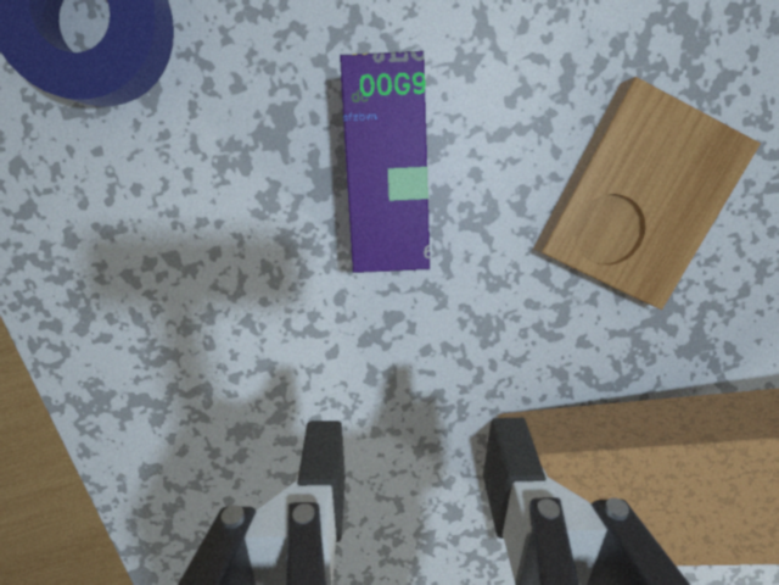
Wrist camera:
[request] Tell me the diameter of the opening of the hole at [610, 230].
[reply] 0.033 m
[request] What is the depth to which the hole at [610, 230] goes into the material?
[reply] 0.005 m
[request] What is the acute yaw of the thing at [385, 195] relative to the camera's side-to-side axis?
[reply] 87 deg
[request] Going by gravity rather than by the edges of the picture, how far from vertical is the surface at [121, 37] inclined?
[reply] 90 deg
